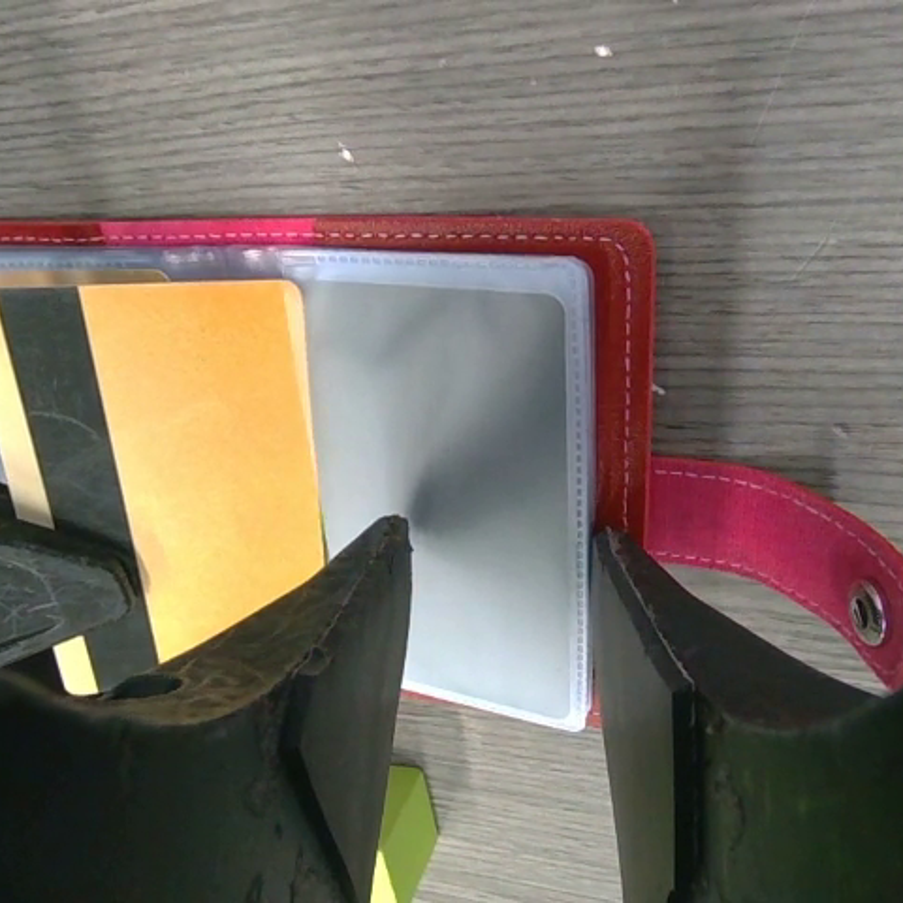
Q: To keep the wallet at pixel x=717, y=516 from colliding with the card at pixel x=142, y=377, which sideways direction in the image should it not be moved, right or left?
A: left
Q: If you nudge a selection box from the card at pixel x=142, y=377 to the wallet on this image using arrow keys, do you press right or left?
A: right
